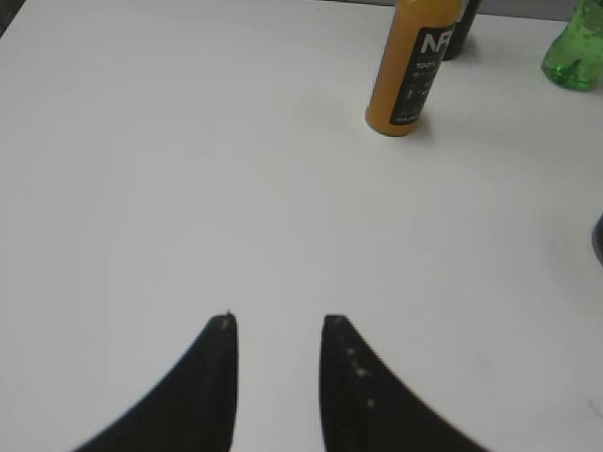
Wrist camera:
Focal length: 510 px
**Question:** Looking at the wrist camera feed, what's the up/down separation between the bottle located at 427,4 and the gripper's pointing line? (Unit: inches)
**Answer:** Jog 3.4 inches up.

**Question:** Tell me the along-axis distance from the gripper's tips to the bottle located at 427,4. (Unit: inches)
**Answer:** It's 12.4 inches.

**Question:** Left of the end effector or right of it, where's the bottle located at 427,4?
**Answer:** Hmm, right.

